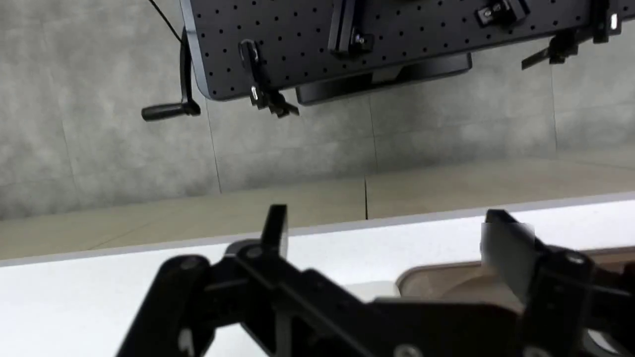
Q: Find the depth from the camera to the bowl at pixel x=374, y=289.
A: 46.1 centimetres
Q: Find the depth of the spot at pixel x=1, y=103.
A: 148.3 centimetres
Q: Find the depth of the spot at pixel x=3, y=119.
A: 149.1 centimetres
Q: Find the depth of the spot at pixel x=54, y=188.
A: 149.7 centimetres
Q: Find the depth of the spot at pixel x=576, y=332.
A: 7.7 centimetres
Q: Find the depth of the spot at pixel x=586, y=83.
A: 121.8 centimetres
